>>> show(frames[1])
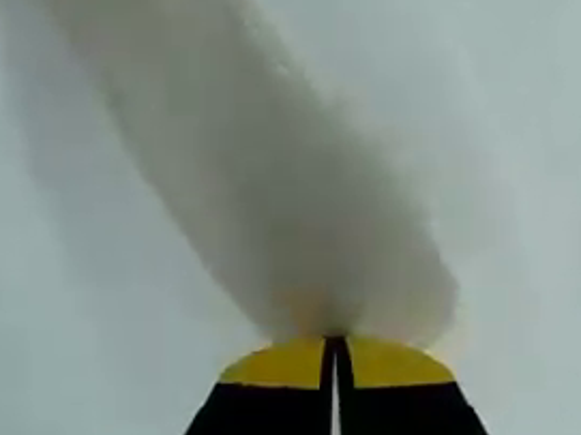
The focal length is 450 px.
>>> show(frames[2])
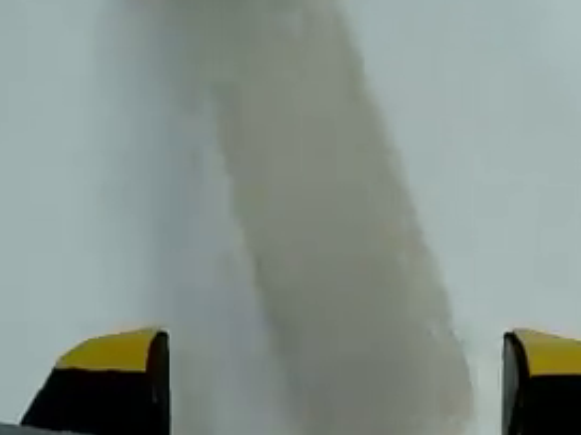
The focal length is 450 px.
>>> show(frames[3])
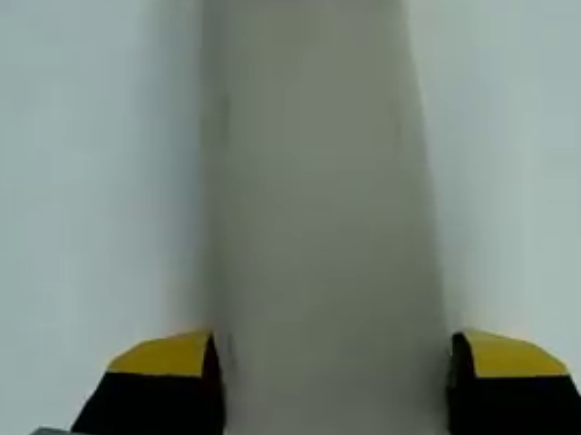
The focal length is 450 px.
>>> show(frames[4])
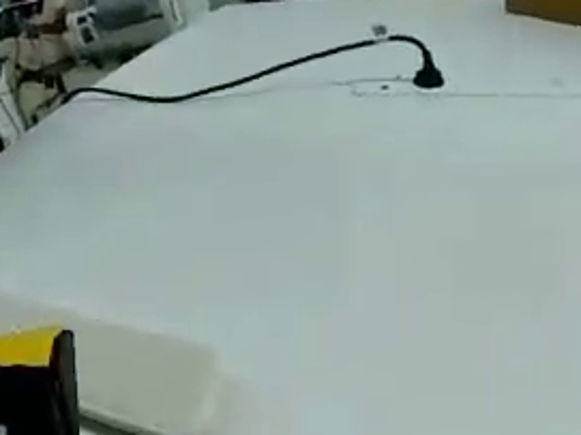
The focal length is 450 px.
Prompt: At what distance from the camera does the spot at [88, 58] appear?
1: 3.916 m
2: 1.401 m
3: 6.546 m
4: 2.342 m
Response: 4

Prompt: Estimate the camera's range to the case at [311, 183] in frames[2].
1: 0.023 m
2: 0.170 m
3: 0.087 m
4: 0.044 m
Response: 2

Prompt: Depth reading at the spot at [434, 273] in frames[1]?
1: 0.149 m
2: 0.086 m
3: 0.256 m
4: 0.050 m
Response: 1

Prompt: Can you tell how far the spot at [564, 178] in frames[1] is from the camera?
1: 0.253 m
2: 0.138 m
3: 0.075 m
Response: 2

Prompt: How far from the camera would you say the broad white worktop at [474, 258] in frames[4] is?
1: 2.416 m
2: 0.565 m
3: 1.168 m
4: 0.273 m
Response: 4

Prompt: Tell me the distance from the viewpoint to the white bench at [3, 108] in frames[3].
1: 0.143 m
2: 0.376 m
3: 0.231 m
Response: 1

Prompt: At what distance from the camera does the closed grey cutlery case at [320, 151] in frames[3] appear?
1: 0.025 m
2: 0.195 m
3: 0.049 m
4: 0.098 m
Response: 4

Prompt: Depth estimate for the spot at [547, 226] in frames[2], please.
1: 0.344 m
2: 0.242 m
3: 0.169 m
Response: 3

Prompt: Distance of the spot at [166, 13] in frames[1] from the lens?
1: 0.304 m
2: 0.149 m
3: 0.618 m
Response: 2

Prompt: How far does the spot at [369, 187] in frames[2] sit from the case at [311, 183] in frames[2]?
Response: 0.022 m.

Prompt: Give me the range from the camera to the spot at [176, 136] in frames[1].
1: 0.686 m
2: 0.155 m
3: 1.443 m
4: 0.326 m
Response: 2

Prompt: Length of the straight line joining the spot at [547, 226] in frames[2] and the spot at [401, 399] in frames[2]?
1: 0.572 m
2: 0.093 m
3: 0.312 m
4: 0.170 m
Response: 2

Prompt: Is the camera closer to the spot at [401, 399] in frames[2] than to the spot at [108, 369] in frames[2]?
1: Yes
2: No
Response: 2

